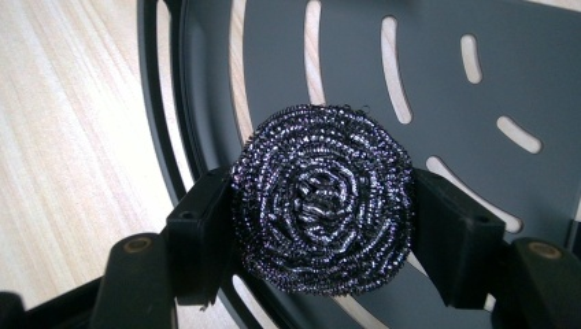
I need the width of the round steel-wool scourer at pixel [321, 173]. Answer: 4.6 cm
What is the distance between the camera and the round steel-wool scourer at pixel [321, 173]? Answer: 7.1 cm
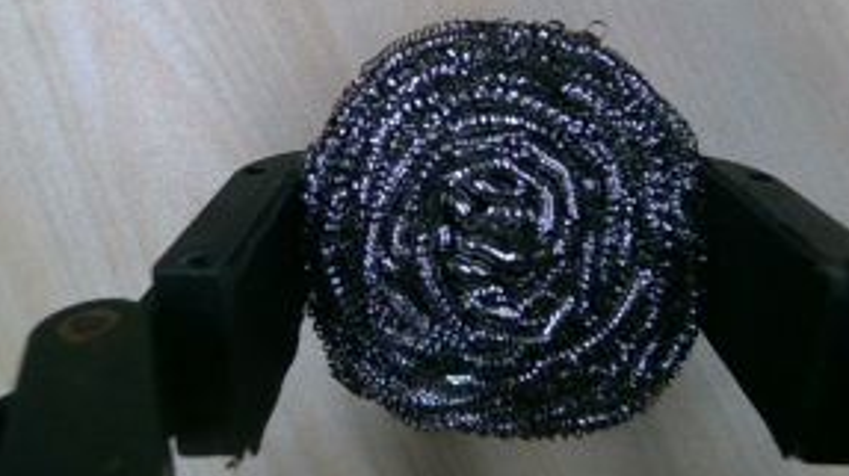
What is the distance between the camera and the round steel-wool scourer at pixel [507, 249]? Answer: 7.1 cm
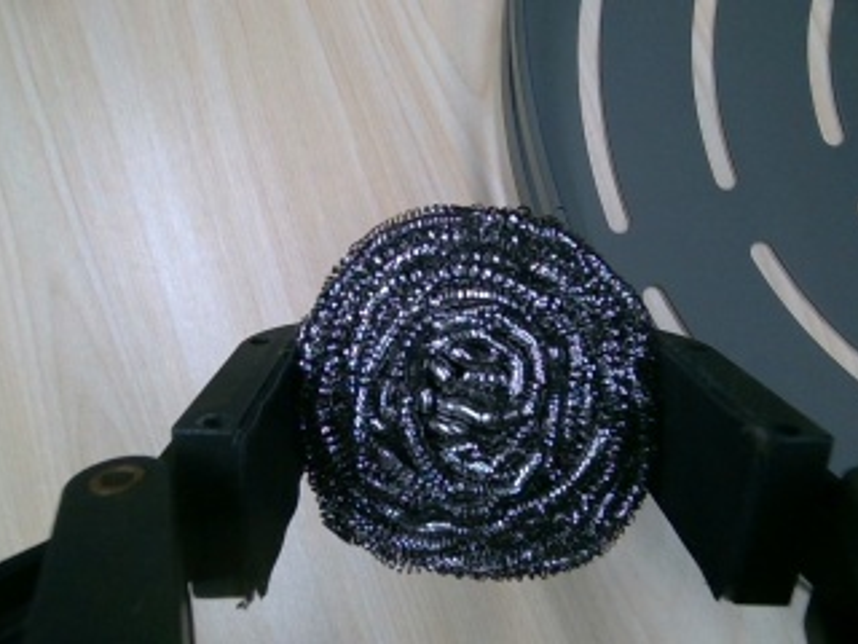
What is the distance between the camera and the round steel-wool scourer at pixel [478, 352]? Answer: 7.1 cm
